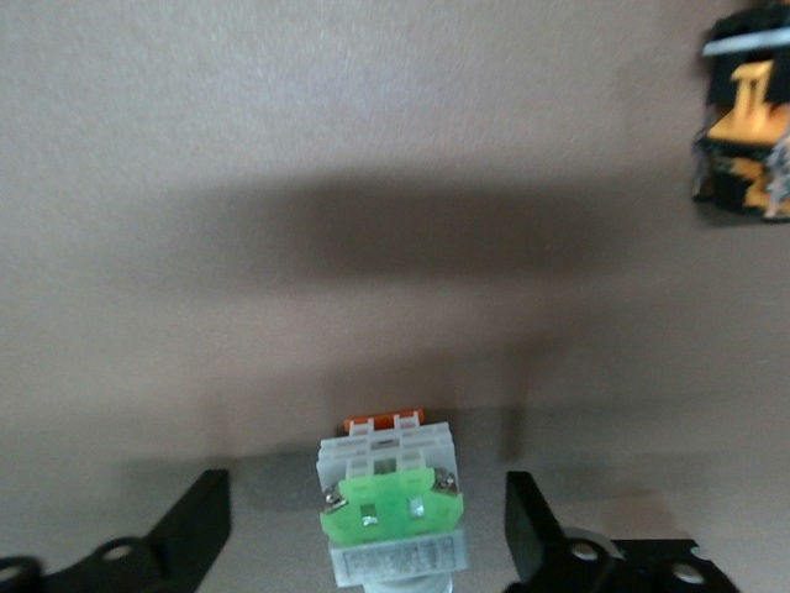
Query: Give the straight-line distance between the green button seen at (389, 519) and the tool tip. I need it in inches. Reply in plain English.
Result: It measures 1.4 inches.
